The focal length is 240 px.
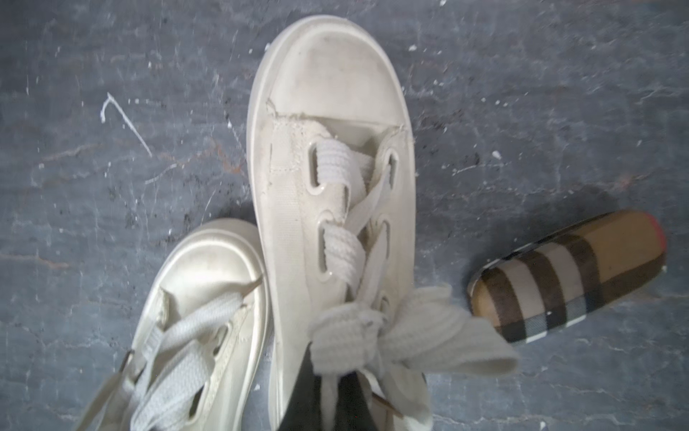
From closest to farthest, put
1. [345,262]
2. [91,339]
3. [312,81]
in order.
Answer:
[345,262], [312,81], [91,339]

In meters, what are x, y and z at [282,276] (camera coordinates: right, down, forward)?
(-0.021, 0.024, 0.103)

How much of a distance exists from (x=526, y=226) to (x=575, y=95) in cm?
12.7

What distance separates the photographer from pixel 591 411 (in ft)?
0.707

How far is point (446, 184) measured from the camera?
22.4cm

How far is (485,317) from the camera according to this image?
19.4 cm

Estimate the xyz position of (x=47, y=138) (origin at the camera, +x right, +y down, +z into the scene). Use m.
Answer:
(-0.262, -0.066, 0.222)

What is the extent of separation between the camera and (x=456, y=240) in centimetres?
22.2

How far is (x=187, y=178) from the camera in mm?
221

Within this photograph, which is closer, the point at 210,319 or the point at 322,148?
the point at 322,148

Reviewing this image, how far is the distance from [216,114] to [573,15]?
0.352 meters

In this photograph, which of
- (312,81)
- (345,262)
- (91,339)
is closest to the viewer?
(345,262)

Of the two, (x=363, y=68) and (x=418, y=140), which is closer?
(x=363, y=68)

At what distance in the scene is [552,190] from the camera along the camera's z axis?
22.5cm

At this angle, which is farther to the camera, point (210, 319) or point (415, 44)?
point (415, 44)

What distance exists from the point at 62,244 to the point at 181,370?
189 millimetres

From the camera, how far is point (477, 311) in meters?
0.199

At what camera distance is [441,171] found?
22.4 cm

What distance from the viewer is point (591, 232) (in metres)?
0.191

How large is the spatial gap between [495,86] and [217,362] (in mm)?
313

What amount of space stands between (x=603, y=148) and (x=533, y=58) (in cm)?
10.2

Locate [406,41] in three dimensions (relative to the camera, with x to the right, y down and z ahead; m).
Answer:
(0.071, -0.154, 0.230)

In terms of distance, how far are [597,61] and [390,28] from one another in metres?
0.200
